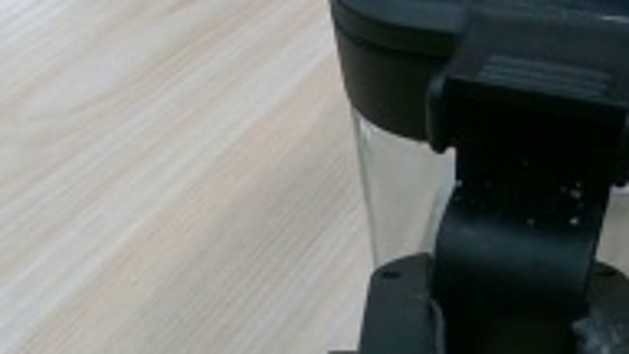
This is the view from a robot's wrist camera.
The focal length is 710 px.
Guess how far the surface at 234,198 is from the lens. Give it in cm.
20.1cm
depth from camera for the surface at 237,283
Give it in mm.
179mm
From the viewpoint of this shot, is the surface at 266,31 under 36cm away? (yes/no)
Yes
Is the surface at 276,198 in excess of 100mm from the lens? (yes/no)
Yes
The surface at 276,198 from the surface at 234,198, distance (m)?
0.012m
